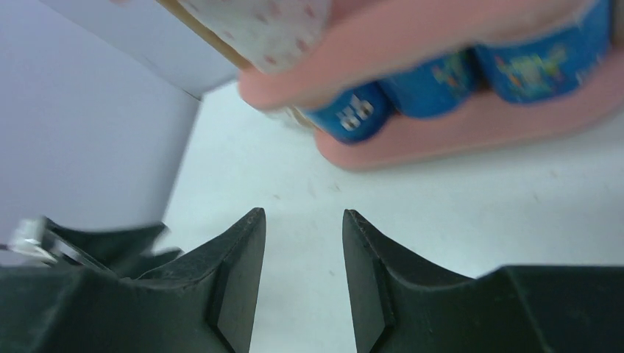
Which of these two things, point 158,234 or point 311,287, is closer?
point 158,234

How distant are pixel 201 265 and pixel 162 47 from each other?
858 mm

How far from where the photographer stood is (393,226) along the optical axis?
0.41 metres

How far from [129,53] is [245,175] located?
0.50m

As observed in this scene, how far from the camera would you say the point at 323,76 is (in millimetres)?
302

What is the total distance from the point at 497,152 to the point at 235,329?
370 millimetres

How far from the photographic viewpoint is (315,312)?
42.7cm

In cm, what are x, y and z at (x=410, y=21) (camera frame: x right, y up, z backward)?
(8.2, 12.6, -25.9)

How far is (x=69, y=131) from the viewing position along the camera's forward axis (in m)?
0.71

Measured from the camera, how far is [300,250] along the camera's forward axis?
0.49 meters

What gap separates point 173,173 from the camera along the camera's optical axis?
88.9cm

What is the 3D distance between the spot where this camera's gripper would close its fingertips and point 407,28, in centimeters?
19.5

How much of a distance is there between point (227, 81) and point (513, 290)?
924 mm

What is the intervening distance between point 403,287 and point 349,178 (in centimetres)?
42.7

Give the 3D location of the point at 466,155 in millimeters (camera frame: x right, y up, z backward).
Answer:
(190, 25, -386)

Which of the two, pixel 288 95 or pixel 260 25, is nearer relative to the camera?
pixel 260 25

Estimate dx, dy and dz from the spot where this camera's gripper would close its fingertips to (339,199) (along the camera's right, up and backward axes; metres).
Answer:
(0.048, -0.017, -0.330)

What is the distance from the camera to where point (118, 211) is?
0.77 meters

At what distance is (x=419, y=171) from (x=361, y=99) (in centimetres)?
12.0

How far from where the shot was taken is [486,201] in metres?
0.35

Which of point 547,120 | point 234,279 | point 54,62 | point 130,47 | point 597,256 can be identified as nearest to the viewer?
point 234,279

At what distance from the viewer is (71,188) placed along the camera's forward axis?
69.8cm

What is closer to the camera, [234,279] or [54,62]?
[234,279]

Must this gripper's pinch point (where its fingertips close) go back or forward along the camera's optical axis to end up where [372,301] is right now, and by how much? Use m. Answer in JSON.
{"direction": "back", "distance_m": 0.068}

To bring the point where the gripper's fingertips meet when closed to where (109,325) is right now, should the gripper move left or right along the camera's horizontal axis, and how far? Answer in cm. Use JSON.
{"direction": "left", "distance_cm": 2.1}

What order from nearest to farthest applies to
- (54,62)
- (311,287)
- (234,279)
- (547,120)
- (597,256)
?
(234,279) → (597,256) → (547,120) → (311,287) → (54,62)

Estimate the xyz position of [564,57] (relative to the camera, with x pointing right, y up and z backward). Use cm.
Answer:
(22.2, 10.3, -27.5)
